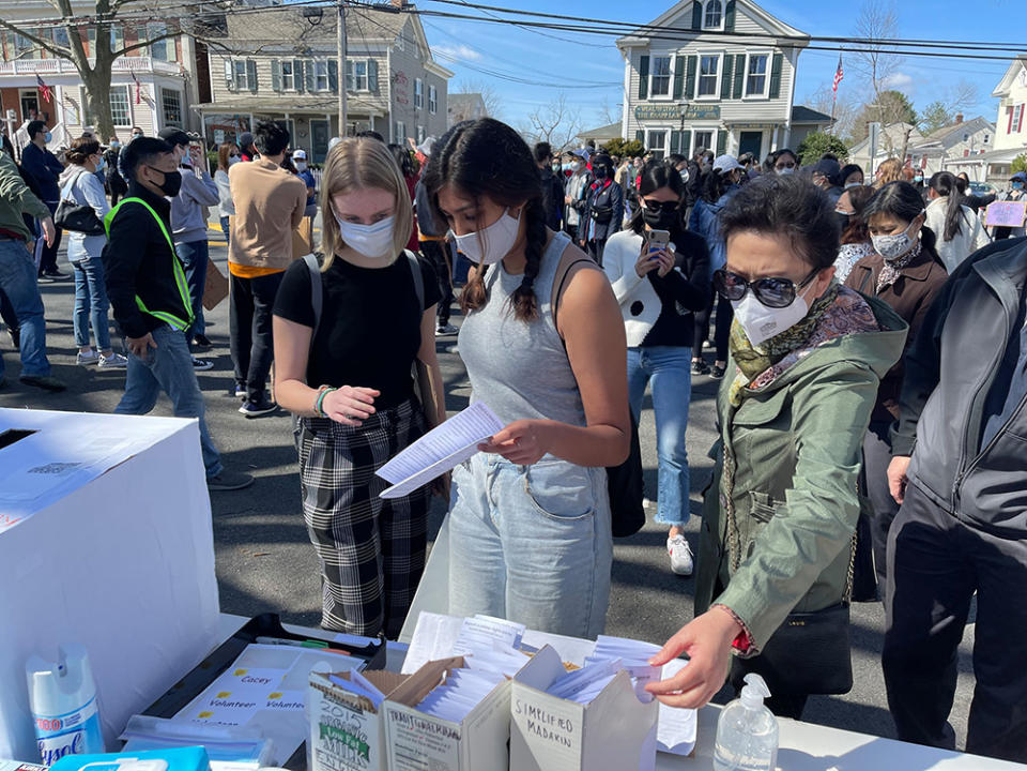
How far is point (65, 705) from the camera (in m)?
1.095
